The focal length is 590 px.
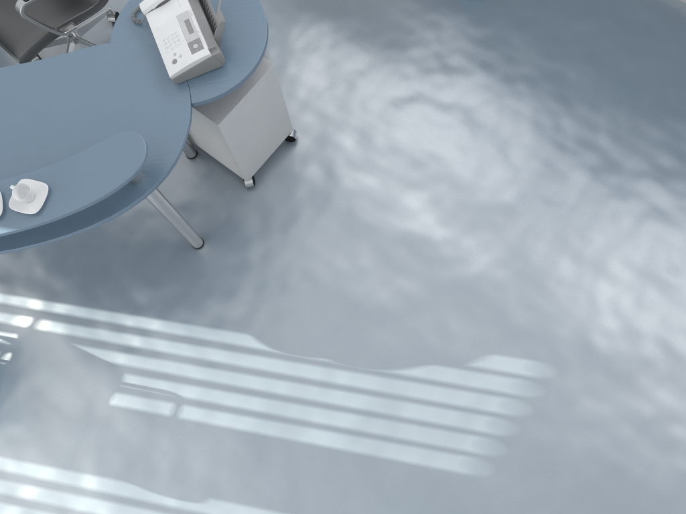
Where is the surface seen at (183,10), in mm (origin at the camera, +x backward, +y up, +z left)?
(-2246, 933, 602)

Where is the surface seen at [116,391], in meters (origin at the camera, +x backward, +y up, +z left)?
(-2.68, -0.61, 1.02)

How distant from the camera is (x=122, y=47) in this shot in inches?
91.3

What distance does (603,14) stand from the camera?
3.11 metres

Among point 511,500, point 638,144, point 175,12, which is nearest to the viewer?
point 175,12

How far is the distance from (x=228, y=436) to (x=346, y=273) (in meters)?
0.89

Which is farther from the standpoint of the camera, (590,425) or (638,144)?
(638,144)

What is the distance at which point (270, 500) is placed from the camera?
8.19 feet

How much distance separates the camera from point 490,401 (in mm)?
2558

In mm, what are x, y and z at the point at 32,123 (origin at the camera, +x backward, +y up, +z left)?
(-2239, 504, 1170)

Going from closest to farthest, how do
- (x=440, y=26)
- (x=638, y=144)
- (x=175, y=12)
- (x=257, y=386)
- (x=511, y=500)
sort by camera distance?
(x=175, y=12) < (x=511, y=500) < (x=257, y=386) < (x=638, y=144) < (x=440, y=26)

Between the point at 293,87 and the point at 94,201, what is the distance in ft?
4.73

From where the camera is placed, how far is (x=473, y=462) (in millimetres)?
2489

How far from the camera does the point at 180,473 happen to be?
2552 millimetres

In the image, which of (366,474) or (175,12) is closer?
(175,12)

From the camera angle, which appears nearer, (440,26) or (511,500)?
(511,500)

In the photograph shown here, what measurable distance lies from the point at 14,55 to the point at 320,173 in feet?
4.95

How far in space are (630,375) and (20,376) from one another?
272 cm

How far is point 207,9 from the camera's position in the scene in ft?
7.45

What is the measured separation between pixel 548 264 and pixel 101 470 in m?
2.19

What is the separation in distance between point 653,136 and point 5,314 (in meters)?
3.22

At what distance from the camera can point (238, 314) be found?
2748 mm

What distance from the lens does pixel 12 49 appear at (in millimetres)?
2742
